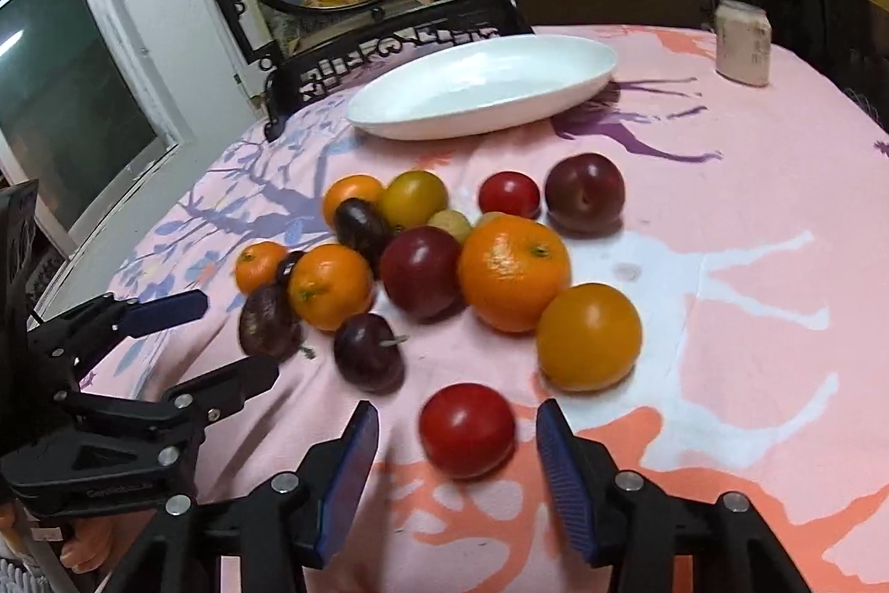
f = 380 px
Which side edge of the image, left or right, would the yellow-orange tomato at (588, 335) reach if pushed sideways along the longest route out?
left
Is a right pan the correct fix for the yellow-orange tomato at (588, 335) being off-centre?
yes
